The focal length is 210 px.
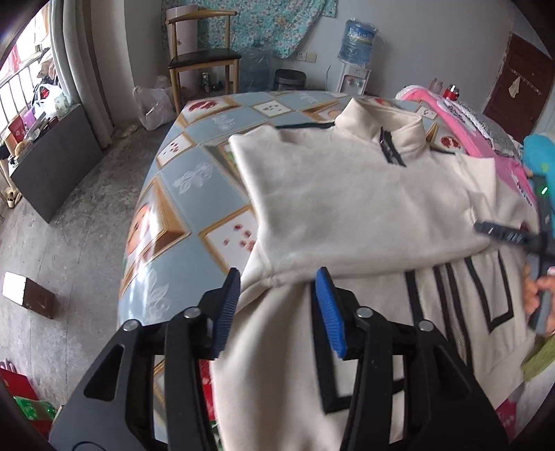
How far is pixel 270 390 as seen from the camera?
12.8 centimetres

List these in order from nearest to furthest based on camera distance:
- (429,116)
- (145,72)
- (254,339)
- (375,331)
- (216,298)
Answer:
(375,331), (216,298), (254,339), (429,116), (145,72)

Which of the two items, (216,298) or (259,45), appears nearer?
(216,298)

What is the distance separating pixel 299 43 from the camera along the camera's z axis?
1305 mm

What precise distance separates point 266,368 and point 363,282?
0.117 metres

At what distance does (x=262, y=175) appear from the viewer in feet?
0.794

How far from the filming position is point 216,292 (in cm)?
9.4

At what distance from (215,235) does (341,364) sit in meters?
0.172

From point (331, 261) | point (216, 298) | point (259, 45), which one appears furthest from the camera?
point (259, 45)

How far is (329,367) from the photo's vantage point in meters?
0.144

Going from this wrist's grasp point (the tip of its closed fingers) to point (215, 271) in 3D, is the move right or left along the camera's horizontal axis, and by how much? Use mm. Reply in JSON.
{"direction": "left", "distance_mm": 59}

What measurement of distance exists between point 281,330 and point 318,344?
0.112ft

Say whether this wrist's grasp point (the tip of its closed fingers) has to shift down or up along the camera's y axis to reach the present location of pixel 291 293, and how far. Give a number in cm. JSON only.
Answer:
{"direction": "down", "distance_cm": 2.6}

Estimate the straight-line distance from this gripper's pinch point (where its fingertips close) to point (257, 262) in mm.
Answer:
48

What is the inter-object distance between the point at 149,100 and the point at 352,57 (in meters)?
1.530

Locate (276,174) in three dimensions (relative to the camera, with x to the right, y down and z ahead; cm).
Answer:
(-0.3, -5.4, 24.5)

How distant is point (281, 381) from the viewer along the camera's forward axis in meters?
0.135

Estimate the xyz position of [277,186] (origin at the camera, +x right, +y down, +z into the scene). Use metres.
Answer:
(-0.001, -0.038, 0.237)

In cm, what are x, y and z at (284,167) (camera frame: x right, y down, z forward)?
(0.7, -6.6, 25.6)

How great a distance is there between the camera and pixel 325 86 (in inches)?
64.67

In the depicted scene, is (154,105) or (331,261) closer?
(331,261)

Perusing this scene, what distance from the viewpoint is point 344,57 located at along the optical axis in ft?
4.235

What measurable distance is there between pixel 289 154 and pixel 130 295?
0.254 meters

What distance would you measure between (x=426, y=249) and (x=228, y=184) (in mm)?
255

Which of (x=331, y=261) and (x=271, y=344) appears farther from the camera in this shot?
(x=331, y=261)

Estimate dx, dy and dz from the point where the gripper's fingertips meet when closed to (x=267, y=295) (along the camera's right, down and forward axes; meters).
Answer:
(-0.009, 0.026, 0.037)

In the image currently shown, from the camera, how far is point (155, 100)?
1.042 m
